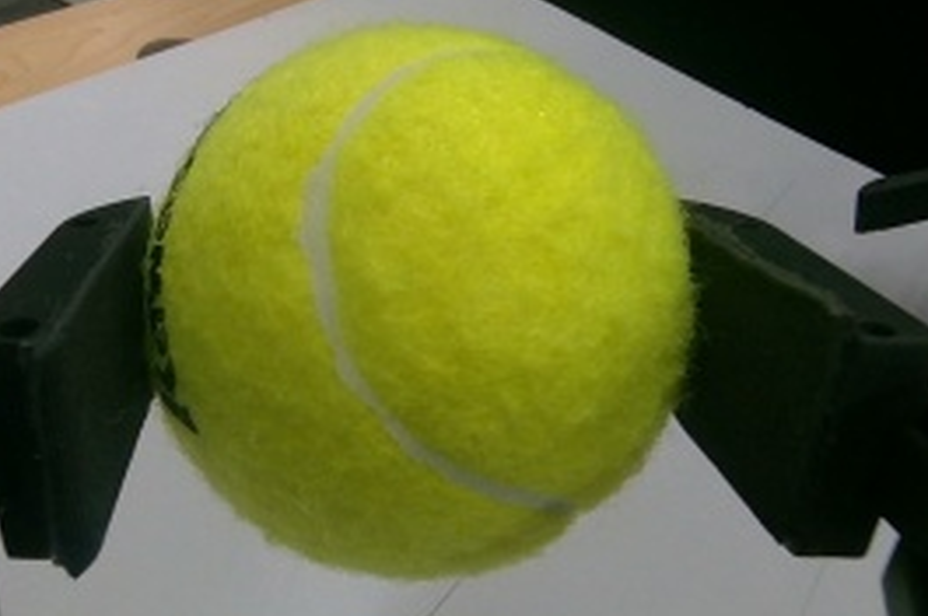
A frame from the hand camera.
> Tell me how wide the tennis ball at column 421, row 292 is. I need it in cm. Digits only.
6.5
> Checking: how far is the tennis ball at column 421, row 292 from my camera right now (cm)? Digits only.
7.8
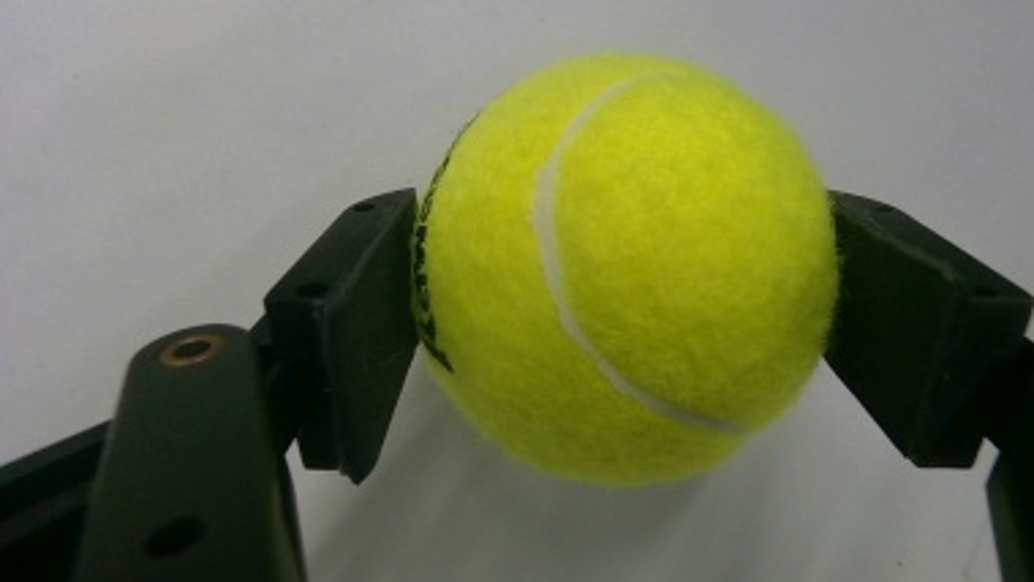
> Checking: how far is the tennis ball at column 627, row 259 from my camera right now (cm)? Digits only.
7.7
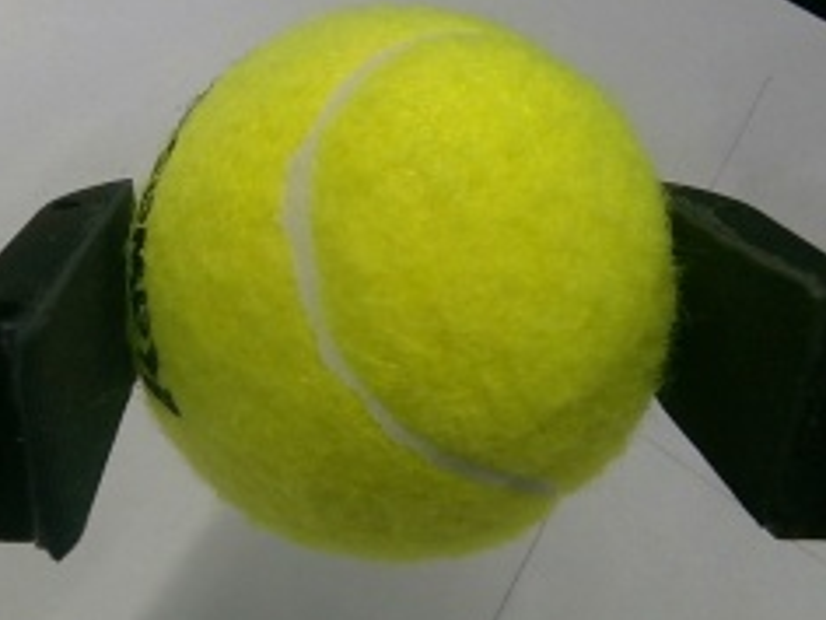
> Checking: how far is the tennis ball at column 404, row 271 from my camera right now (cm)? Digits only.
7.9
